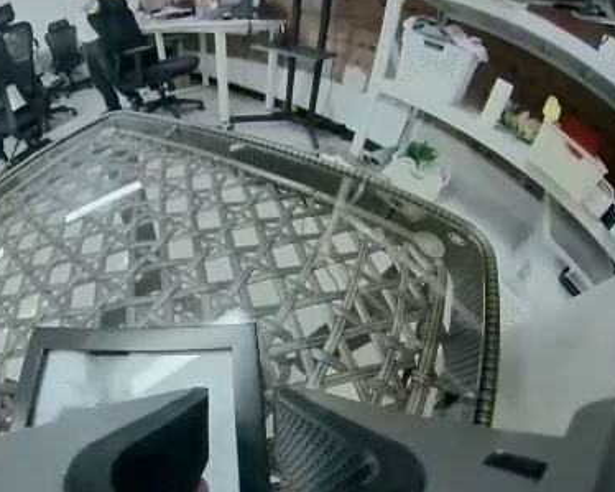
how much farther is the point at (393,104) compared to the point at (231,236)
1337 millimeters.
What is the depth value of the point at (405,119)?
1556 millimeters.
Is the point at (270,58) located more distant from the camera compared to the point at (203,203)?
Yep.
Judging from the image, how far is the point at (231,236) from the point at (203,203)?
55 millimeters.
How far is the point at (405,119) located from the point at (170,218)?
1741 millimeters.
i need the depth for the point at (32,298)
124 millimeters.
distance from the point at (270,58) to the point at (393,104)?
1057 millimeters.
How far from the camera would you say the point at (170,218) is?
213 millimeters.
